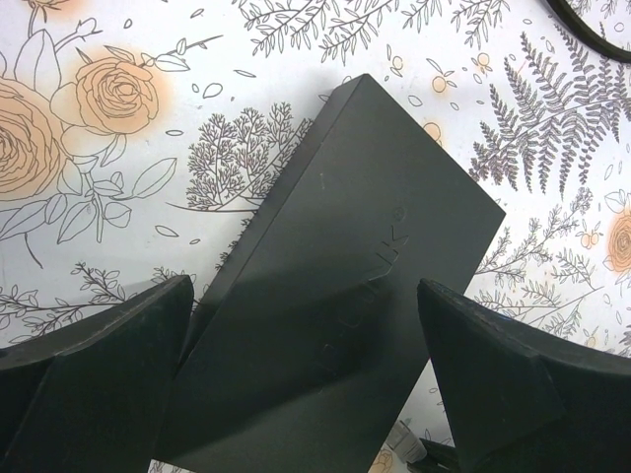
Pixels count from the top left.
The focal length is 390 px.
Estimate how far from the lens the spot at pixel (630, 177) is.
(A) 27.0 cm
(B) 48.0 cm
(A)
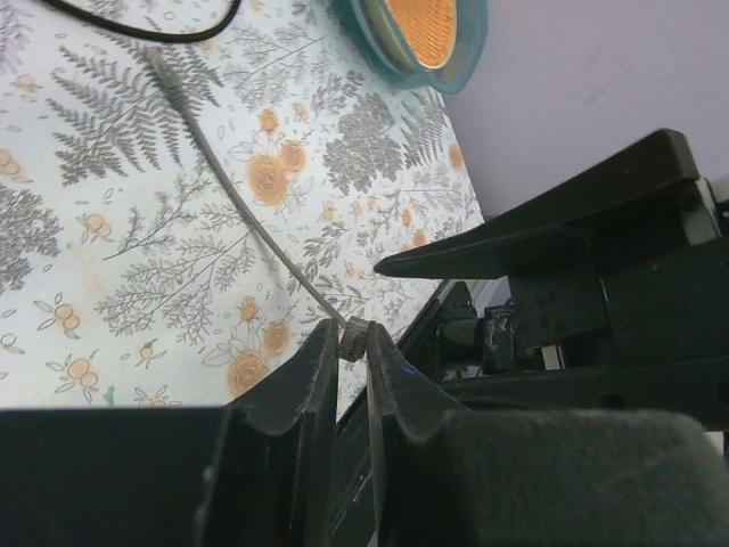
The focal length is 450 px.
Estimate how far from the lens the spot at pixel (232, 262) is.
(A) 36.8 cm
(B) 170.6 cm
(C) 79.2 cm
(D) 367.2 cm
(A)
